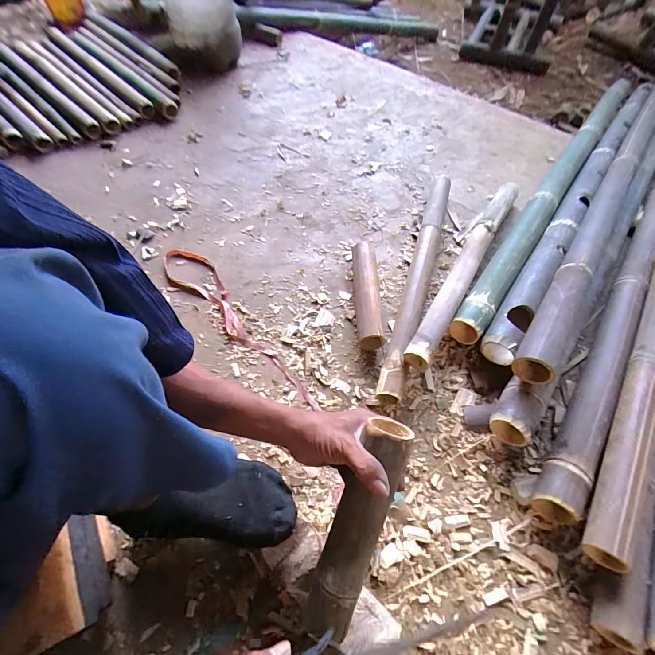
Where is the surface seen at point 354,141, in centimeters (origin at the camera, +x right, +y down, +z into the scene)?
(7.9, -54.6, 100.8)

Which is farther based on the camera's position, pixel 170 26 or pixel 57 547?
pixel 170 26

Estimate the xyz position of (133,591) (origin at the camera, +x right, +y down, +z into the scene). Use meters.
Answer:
(-0.263, 0.358, 0.465)

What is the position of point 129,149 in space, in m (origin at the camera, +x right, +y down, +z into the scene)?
(-0.543, -0.487, 0.938)

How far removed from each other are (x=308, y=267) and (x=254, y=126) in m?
0.543

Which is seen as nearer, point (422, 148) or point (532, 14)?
point (422, 148)

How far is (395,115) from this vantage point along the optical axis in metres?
1.084

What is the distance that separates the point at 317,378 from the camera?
2.069 ft

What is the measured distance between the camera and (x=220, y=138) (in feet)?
3.335

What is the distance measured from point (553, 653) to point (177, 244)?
3.093ft

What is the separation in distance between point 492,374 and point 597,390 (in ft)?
0.533

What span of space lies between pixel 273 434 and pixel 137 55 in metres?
1.327

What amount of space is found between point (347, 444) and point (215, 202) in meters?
0.728

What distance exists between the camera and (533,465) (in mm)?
559

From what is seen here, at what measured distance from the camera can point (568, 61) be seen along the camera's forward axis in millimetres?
1712

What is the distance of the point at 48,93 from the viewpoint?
98.2 centimetres

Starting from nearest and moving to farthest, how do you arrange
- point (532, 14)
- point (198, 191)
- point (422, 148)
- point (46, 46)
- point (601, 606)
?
1. point (601, 606)
2. point (198, 191)
3. point (422, 148)
4. point (46, 46)
5. point (532, 14)

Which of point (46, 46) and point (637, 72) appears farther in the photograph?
point (637, 72)

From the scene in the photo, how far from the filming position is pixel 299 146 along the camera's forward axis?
98.5 centimetres

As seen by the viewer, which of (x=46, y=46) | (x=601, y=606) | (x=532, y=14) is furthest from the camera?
(x=532, y=14)

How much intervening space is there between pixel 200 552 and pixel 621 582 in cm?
55.4

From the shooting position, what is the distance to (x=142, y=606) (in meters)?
0.457

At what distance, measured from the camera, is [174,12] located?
0.997 m
